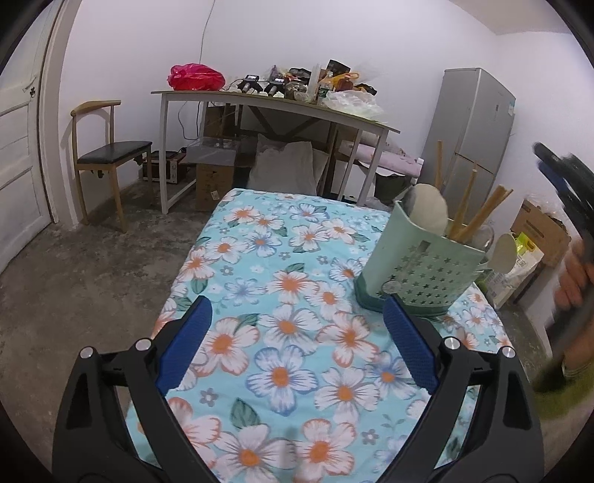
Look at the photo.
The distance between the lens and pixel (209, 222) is 39.3 centimetres.
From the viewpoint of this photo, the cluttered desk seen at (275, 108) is 89.0 centimetres away.
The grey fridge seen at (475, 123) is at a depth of 132.8 centimetres.
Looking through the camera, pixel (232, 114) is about 173.6 centimetres away.
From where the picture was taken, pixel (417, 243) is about 22.8 centimetres away.
